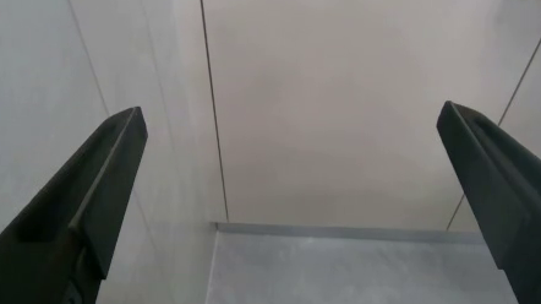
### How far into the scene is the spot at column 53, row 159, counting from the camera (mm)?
About 225mm.

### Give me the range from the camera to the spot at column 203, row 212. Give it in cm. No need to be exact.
About 68cm.

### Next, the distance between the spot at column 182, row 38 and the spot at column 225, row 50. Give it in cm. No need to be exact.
About 5cm.

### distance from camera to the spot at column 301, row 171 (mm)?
About 641mm.

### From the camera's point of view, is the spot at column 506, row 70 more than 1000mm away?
No.

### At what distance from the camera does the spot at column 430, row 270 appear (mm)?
About 813mm.

